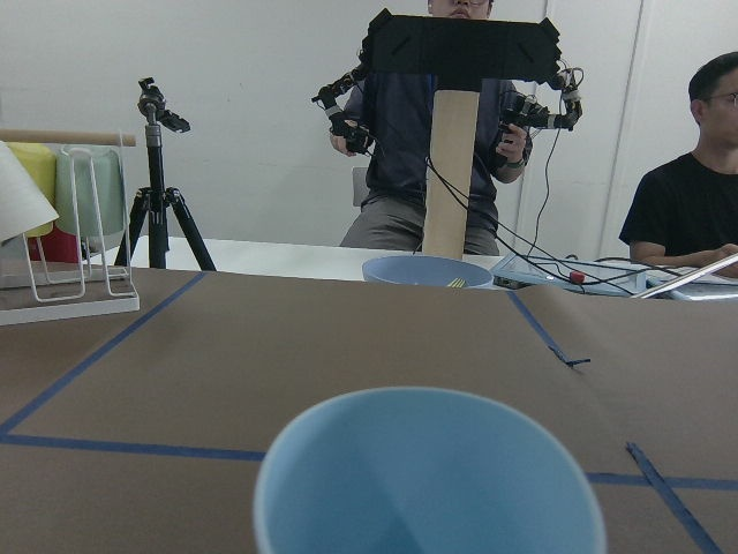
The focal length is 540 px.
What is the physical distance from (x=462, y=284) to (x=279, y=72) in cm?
188.9

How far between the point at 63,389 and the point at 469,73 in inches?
42.04

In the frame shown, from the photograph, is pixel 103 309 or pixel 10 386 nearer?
pixel 10 386

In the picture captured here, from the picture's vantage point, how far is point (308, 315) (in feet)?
1.864

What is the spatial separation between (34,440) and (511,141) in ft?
4.433

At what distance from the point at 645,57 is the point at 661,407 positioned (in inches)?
98.39

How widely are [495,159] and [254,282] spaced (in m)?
1.099

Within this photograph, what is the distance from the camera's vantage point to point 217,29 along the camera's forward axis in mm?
2353

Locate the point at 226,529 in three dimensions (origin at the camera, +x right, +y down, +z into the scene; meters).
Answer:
(-0.070, 0.122, 0.263)

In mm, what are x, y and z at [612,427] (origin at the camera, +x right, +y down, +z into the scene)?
(172, 104, 378)

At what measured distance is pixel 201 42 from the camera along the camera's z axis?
2.365 meters

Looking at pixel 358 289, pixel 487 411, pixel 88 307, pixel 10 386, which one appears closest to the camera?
pixel 487 411

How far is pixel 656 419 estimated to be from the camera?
0.393 m

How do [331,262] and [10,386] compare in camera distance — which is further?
[331,262]

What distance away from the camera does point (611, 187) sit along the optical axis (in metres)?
2.566

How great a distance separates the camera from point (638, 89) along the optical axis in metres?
2.445

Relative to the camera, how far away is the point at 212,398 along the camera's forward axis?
15.22 inches

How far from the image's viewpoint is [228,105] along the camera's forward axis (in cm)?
243.8

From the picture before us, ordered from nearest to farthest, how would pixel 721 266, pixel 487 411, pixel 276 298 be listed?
pixel 487 411 < pixel 276 298 < pixel 721 266

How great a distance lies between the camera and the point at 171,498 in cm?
28.3

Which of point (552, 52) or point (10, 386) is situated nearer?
point (10, 386)

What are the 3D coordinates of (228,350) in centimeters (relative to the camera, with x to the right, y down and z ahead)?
(-12.3, 6.1, 46.8)

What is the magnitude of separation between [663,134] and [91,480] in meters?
2.797
